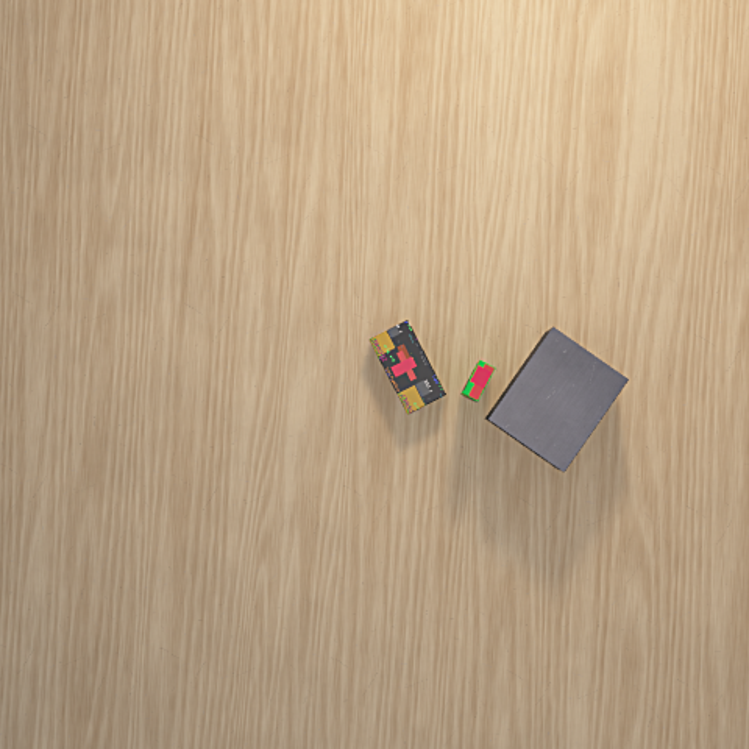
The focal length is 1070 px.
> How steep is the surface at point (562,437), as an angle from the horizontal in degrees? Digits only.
0
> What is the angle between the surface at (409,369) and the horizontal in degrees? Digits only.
0
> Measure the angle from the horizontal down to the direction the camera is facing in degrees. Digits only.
86
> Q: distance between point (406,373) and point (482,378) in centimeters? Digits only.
8.1
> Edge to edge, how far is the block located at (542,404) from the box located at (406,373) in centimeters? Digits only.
4.1
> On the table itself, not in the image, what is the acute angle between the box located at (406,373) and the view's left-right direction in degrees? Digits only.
63
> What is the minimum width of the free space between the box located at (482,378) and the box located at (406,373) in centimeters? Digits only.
1.3
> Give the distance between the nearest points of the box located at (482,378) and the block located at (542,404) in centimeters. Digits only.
1.6
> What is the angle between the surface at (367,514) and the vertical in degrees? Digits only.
90
